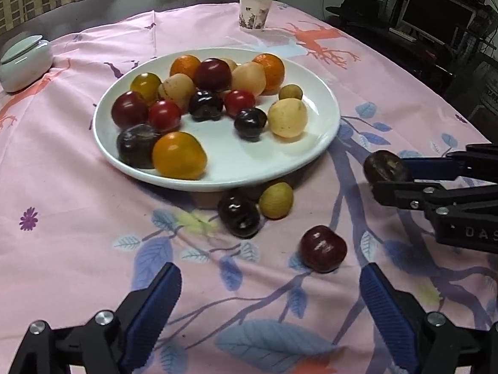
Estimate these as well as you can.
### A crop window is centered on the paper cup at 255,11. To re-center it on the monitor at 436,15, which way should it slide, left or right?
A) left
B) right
B

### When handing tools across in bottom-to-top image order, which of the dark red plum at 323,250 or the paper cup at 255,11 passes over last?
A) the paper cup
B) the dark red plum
A

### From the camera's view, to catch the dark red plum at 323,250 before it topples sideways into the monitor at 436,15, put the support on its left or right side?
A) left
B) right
B

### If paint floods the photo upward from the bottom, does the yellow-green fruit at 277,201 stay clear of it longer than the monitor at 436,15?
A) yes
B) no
B

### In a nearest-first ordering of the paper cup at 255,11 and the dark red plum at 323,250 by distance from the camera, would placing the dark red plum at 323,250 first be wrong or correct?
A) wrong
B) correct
B

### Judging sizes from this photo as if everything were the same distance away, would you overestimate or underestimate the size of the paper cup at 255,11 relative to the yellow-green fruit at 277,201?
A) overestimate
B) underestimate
B

